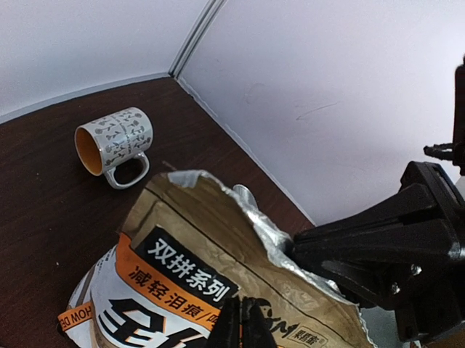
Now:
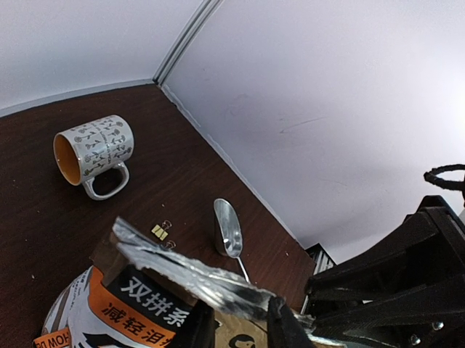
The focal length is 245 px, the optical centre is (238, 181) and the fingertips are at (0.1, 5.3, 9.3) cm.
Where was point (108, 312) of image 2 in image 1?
[135, 275]
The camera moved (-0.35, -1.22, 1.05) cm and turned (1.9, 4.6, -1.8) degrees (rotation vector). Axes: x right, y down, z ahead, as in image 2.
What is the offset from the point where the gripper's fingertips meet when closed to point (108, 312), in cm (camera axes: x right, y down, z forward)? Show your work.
Match in image 1: (135, 275)
Lens distortion: too large to triangulate
Estimated depth ≈ 10.9 cm
Right of the camera ≈ -7.2 cm
Down from the camera ≈ 7.2 cm
From the fingertips = (right, down, depth) − fingertips = (-7.2, 7.2, 10.9) − (0.1, 5.3, 9.3) = (-7.3, 1.9, 1.6) cm
Is that point where the fingertips would close? no
